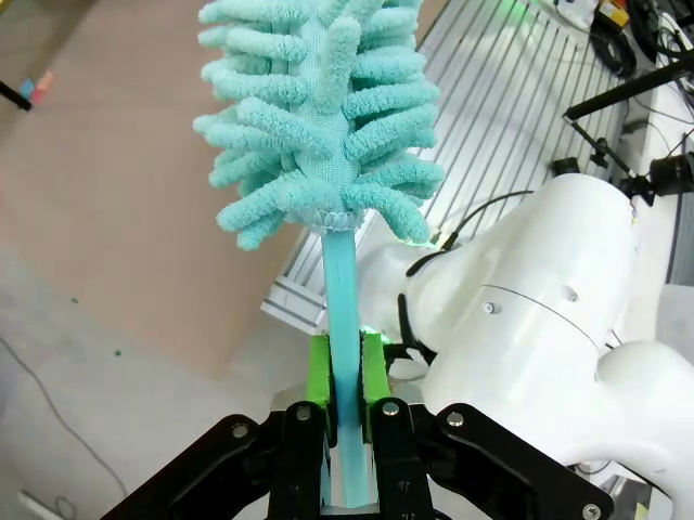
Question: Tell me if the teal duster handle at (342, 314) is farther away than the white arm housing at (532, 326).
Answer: No.

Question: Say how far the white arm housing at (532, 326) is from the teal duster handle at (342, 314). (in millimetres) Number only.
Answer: 159

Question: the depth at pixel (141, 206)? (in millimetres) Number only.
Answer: 392

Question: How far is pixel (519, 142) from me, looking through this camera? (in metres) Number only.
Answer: 0.661

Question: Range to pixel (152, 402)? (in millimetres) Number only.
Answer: 1194

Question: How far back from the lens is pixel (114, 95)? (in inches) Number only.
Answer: 14.8

